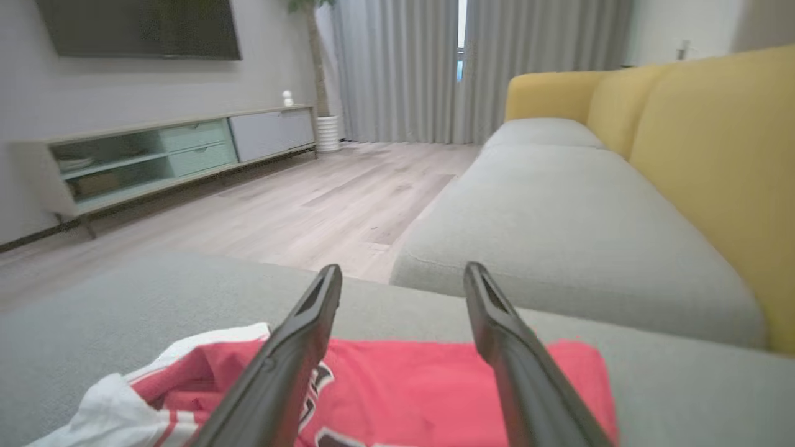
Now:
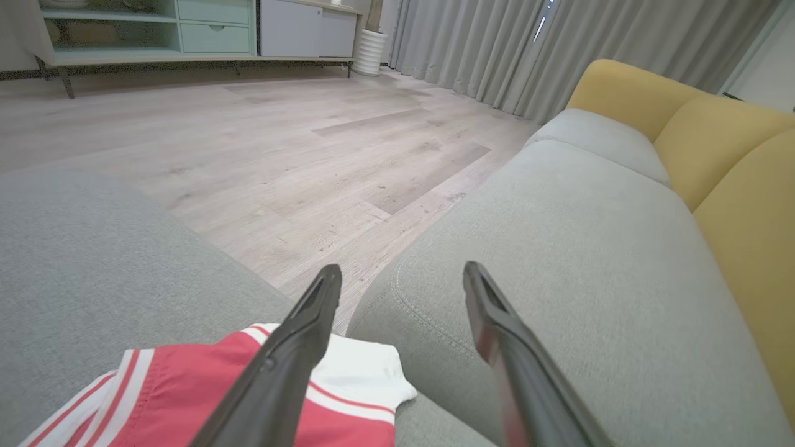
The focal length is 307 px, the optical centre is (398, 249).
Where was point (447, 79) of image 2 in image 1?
[399, 134]
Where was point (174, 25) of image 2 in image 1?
[165, 158]
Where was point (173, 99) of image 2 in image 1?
[179, 216]
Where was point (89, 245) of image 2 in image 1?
[208, 272]
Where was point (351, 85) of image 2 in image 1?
[321, 164]
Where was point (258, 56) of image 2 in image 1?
[238, 163]
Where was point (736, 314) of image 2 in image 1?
[667, 205]
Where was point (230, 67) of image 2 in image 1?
[216, 180]
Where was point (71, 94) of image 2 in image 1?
[93, 235]
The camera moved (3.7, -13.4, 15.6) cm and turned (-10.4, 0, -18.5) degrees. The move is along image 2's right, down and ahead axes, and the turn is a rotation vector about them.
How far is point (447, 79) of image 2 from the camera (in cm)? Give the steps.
In image 1: (399, 134)
Lens distortion: small
Corrected for the turn = (399, 134) rotated by (10.4, 0, 18.5) degrees = (448, 73)
Disparity in y = 73 − 79 = -6 px, too small to triangulate
Depth ≈ 320.6 cm
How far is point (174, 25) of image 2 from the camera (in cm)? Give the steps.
In image 1: (165, 158)
Lens distortion: too large to triangulate
Depth ≈ 146.7 cm
